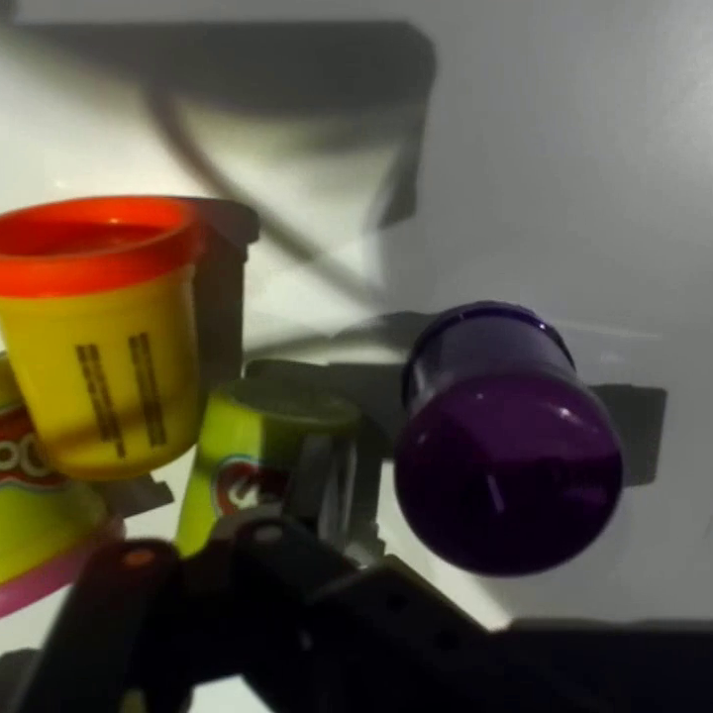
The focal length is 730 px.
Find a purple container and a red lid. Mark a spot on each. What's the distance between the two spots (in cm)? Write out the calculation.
Purple container: pixel (509, 449), depth: about 14.3 cm
Red lid: pixel (56, 265), depth: about 14.0 cm
Offset across the image: about 9.5 cm
Depth offset = 14.3 - 14.0 = 0.3 cm
Distance = sqrt(offset across the image^2 + depth offset^2) = sqrt(9.5^2 + 0.3^2) = 9.5 cm
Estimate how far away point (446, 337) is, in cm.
18.0
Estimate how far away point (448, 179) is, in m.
0.178
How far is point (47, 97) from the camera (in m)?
0.174
